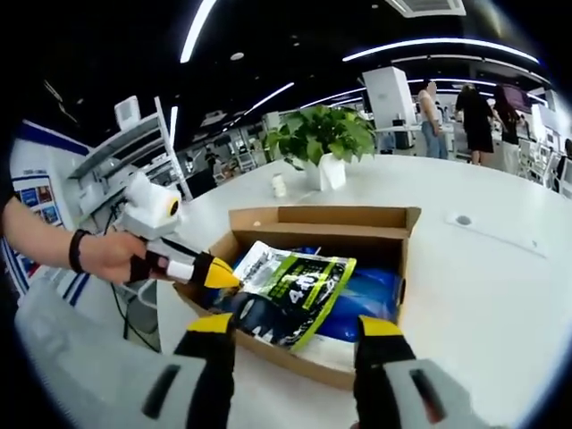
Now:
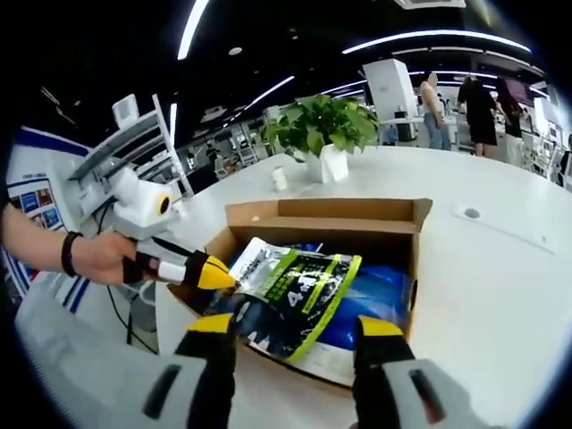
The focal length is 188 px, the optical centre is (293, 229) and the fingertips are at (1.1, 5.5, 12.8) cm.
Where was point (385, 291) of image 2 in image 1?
[377, 291]
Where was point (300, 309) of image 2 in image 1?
[301, 305]
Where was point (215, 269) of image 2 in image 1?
[221, 269]
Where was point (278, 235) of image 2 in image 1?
[279, 239]
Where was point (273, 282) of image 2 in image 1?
[275, 282]
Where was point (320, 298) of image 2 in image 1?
[318, 296]
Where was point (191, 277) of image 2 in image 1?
[199, 276]
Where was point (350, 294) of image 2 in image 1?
[346, 293]
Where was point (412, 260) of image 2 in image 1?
[401, 263]
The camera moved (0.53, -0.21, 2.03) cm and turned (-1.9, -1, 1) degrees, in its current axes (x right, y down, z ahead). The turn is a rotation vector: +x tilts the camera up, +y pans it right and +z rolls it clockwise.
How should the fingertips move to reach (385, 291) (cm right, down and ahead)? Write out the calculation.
Same point in image 1: (377, 291)
Lens distortion: too large to triangulate
Estimated depth ≈ 15.2 cm
Right of the camera ≈ 8.5 cm
Down from the camera ≈ 5.7 cm
Offset = (right, down, depth) − fingertips = (8.5, 5.7, 15.2) − (1.1, 5.5, 12.8) = (7.4, 0.2, 2.4) cm
Between the fingers? no
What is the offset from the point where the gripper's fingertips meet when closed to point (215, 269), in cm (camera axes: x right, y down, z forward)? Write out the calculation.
Same point in image 1: (221, 269)
Lens distortion: small
Corrected for the turn = (221, 269) rotated by (1.9, 1, -1) degrees = (226, 263)
Disparity in x = 226 − 215 = 11 px
Pixels from centre = 226 − 293 = -67 px
Depth = (focal length × move right − pixels from centre × move ahead) / disparity = (188 × 0.53 − (-67) × 2.03) / 11 = (99.64 − (-136.01)) / 11 = 235.65 / 11 = 21.4 cm
Right of the camera ≈ -9.6 cm
Down from the camera ≈ 4.9 cm
Offset = (right, down, depth) − fingertips = (-9.6, 4.9, 21.4) − (1.1, 5.5, 12.8) = (-10.7, -0.6, 8.6) cm
Between the fingers? no
